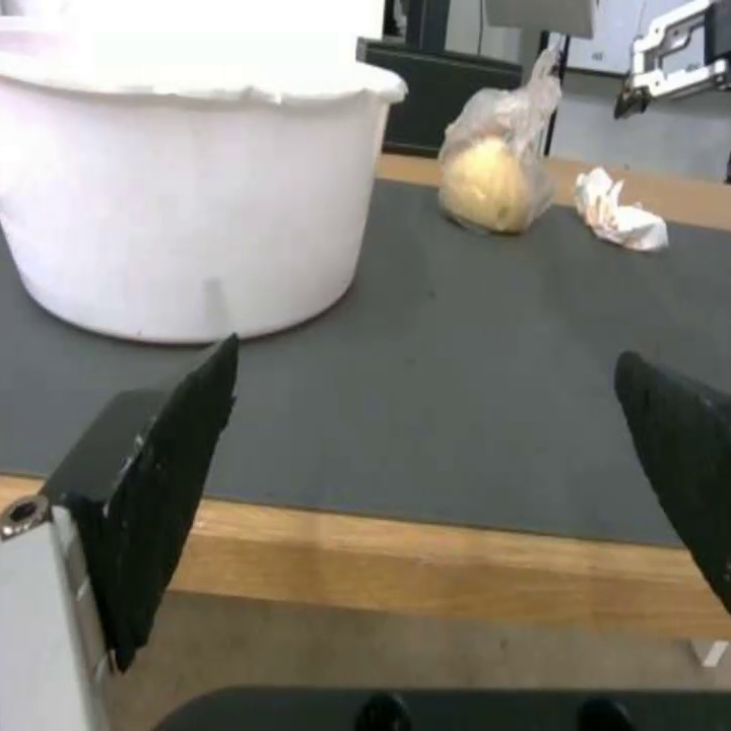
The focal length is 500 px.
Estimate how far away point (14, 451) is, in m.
0.174
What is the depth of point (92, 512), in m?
0.074
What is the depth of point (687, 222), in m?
0.536
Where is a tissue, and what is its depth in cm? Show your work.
Pixel: (629, 226)
Endpoints: (577, 178), (653, 250)
Apparent size = √((653 - 577)² + (250 - 178)²) = 105 px
True size ≈ 9.6 cm
Distance = focal length · true size / apparent size = 500 · 9.6 / 105 = 45.7 cm
